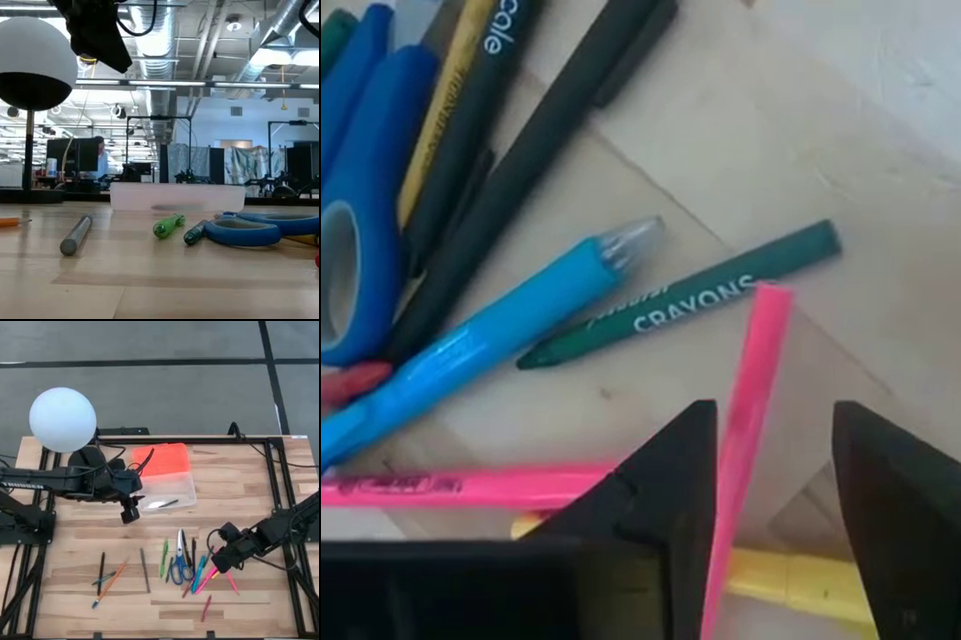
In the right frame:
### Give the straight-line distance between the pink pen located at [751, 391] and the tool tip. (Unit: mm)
15

